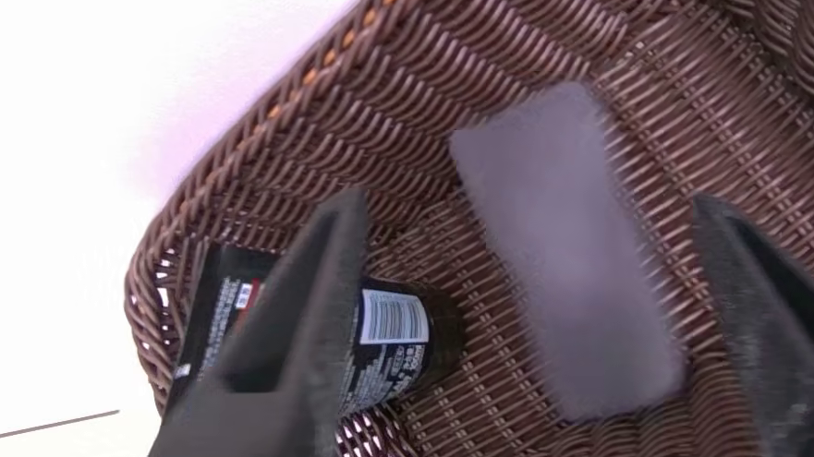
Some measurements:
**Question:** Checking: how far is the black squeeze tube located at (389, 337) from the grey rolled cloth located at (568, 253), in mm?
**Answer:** Roughly 84 millimeters.

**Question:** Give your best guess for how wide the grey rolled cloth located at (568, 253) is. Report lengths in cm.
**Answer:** 6.4 centimeters, roughly.

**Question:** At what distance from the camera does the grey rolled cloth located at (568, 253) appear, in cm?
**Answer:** The camera is 25.7 centimeters from the grey rolled cloth located at (568, 253).

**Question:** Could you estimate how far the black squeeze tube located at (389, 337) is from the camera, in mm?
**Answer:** The camera is 230 millimeters from the black squeeze tube located at (389, 337).

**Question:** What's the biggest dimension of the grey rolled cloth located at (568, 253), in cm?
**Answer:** It measures roughly 13.7 centimeters.

